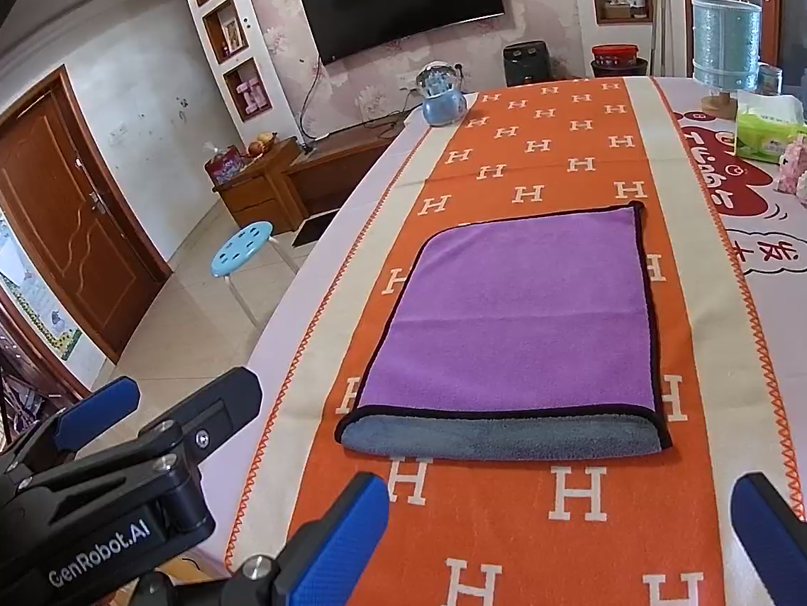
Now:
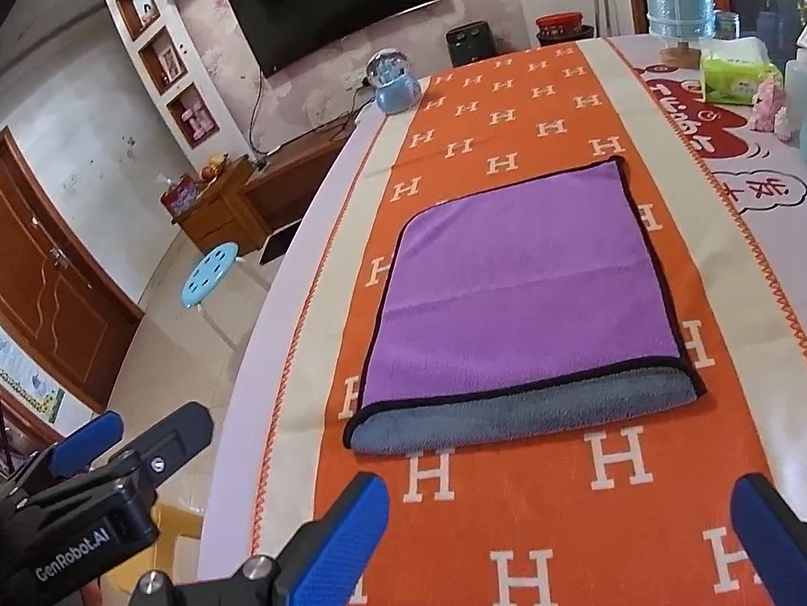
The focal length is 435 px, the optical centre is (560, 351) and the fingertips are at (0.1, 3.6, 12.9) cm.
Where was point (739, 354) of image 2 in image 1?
[713, 414]
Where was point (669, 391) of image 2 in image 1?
[636, 440]
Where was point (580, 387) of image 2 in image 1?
[555, 423]
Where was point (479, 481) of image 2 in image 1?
[449, 493]
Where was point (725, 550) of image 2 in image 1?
[661, 596]
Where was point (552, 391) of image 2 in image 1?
[529, 422]
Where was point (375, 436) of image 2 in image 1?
[364, 436]
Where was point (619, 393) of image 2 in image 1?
[589, 434]
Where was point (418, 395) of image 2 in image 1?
[410, 405]
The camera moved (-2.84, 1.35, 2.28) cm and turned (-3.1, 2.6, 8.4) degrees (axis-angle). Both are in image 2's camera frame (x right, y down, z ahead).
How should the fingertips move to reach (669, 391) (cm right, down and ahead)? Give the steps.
Same point in image 1: (636, 440)
Lens distortion: small
Without the rotation = (636, 440) rotated by (3.1, -2.6, -8.4) degrees = (626, 405)
Shift in x = 626 - 669 = -43 px
Pixels from centre = 626 - 560 = 66 px
Depth = (focal length * move right - pixels from centre * move ahead) / shift = (435 * (-2.84) - 66 * 2.28) / (-43) = (-1235.4 - 150.48) / (-43) = -1385.88 / (-43) = 32.2 cm
Right of the camera ~ 8.3 cm
Down from the camera ~ 3.1 cm
From the fingertips = (right, down, depth) - fingertips = (8.3, 3.1, 32.2) - (0.1, 3.6, 12.9) = (8.2, -0.5, 19.3) cm
Would the fingertips close on that exact spot? no
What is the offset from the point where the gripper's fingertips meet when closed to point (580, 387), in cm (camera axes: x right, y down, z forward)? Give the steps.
Same point in image 1: (555, 423)
Lens distortion: small
Without the rotation = (555, 423) rotated by (3.1, -2.6, -8.4) degrees = (544, 401)
Shift in x = 544 - 580 = -36 px
Pixels from centre = 544 - 560 = -16 px
Depth = (focal length * move right - pixels from centre * move ahead) / shift = (435 * (-2.84) - (-16) * 2.28) / (-36) = (-1235.4 - (-36.48)) / (-36) = -1198.92 / (-36) = 33.3 cm
Right of the camera = (x - centre x) * depth / focal length = (580 - 560) * 33.3 / 435 = 1.5 cm
Down from the camera = (y - centre y) * depth / focal length = (387 - 351) * 33.3 / 435 = 2.8 cm
From the fingertips = (right, down, depth) - fingertips = (1.5, 2.8, 33.3) - (0.1, 3.6, 12.9) = (1.4, -0.8, 20.4) cm
Would the fingertips close on that exact spot? no
